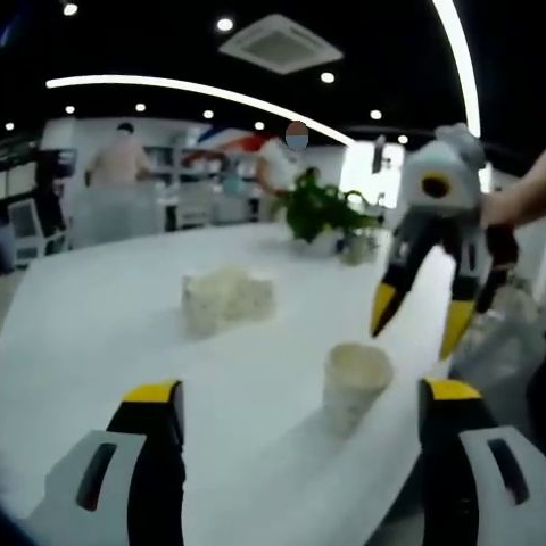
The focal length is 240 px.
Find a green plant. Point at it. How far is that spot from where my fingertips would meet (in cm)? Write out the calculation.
Where the fingertips would meet: pixel (290, 373), depth ≈ 12.4 cm
Green plant: pixel (316, 207), depth ≈ 79.4 cm
Ahead = object depth − fingertip depth = 79.4 − 12.4 = 67.0 cm
Right of the fingertips ≈ 7.7 cm
Down from the fingertips ≈ -29.5 cm
Straight-line distance = √(ahead² + right² + down²) = √(67.0² + 7.7² + (-29.5)²) = 73.6 cm
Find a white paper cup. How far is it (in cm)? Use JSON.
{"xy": [358, 372], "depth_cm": 22.6}
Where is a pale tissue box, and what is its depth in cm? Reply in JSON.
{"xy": [222, 298], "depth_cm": 41.5}
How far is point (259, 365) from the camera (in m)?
0.341
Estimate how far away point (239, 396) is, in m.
0.279
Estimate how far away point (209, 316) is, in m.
0.390
